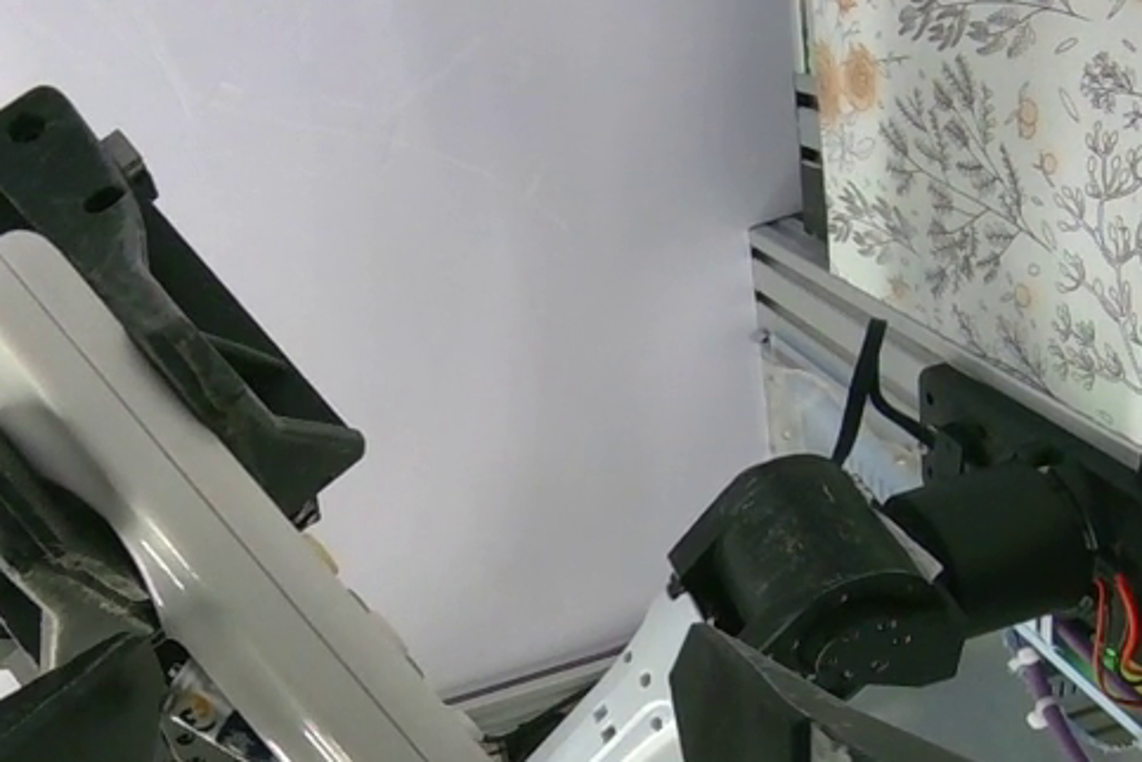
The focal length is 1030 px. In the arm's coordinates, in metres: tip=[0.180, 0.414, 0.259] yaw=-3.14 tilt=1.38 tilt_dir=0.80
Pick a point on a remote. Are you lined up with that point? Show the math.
Remote: pixel (287, 654)
Going straight down, the gripper lands: right of the image
Error right in the image ≈ -0.008 m
Error up in the image ≈ 0.026 m
Image right, in the arm's axes = (cos(yaw), sin(yaw)) = (cos(-3.14), sin(-3.14)) = (-1.000, -0.002)
Image up, in the arm's axes = (-sin(yaw), cos(yaw)) = (0.002, -1.000)
Move = error right × image right + error up × image up = -0.008 × (-1.000, -0.002) + 0.026 × (0.002, -1.000) = (0.008, -0.026) m
Target = tip + move = (0.180, 0.414) + (0.008, -0.026) = (0.188, 0.388) m
Distance to move = √(0.008² + (-0.026)²) = 0.027 m
Lined up (within 0.02 m)? 0.027 ≥ 0.02, so no
